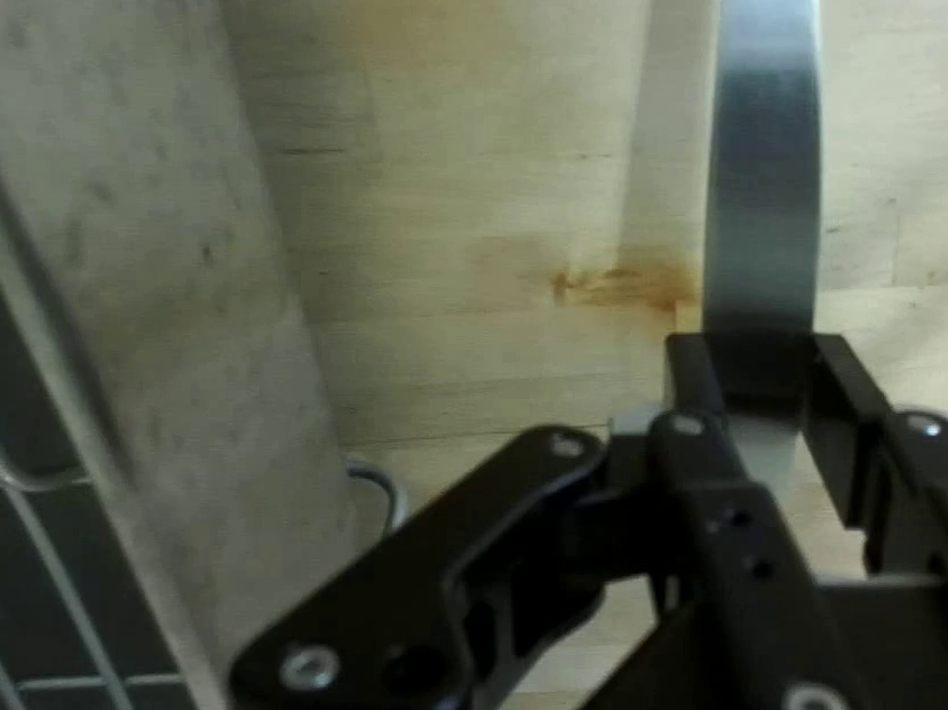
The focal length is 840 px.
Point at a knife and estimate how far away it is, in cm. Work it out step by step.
Position in the image: (762, 137)
Edges: (708, 183), (821, 188)
Size in the image = sqrt((821 - 708)^2 + (188 - 183)^2) = 113 px
Actual size: about 2.0 cm
Distance = focal length * actual size / size in the image = 840 * 2.0 / 113 = 14.9 cm
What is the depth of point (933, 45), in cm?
20.6
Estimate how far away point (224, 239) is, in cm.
14.3
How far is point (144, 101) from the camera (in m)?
0.12
